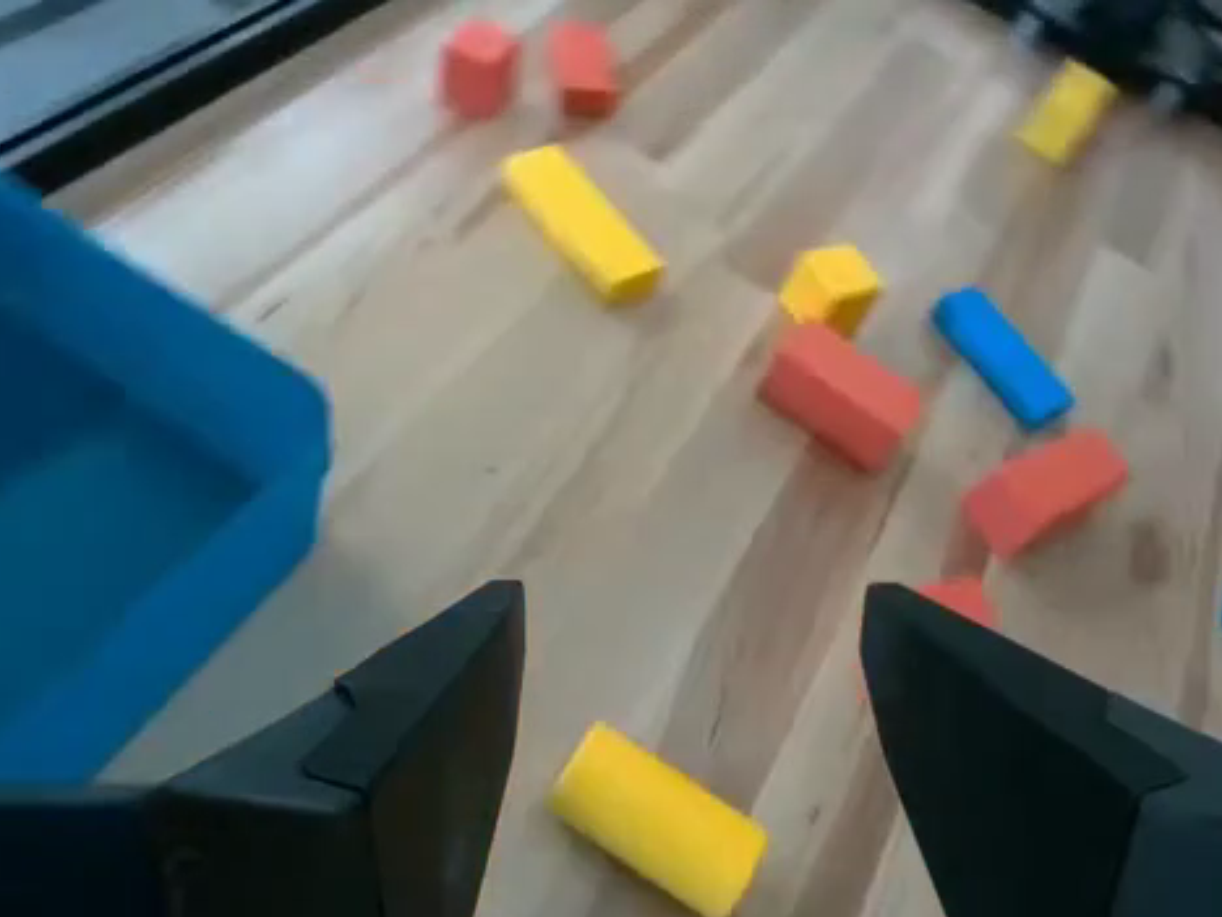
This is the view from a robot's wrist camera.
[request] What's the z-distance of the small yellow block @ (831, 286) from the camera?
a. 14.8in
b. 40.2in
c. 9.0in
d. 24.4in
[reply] a
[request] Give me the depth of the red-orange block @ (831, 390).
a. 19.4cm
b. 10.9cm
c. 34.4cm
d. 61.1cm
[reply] c
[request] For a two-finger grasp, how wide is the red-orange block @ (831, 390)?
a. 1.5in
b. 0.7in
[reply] a
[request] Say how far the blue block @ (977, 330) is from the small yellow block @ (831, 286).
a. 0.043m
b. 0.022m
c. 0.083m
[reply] c
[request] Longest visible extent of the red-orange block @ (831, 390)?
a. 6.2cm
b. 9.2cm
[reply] a
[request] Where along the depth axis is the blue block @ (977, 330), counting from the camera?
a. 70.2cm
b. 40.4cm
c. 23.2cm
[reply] b
